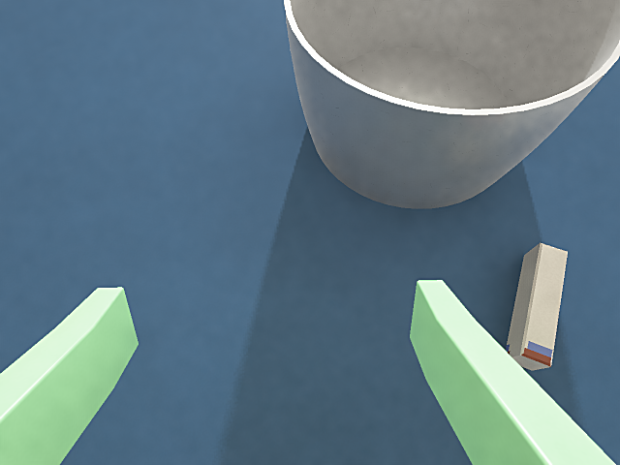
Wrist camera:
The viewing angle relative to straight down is 25 deg.
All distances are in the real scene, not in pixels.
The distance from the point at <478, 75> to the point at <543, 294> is 138 mm.
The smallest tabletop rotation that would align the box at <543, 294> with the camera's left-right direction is 67 deg.
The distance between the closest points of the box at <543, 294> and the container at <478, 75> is 34 mm.
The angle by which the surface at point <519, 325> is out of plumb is 0 deg.
